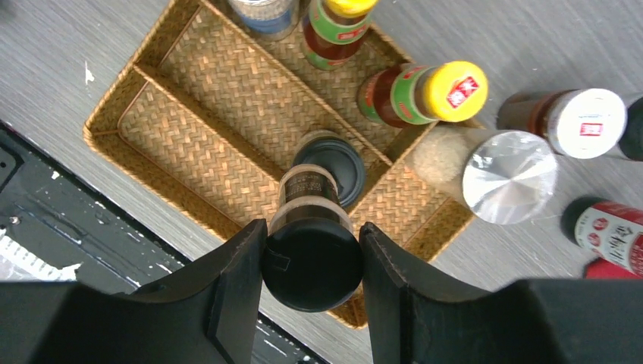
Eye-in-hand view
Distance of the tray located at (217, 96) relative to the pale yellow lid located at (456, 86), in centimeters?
Approximately 25.9cm.
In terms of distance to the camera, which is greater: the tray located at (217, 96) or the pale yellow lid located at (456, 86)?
The tray.
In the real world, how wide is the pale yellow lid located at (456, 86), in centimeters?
Approximately 3.4cm.
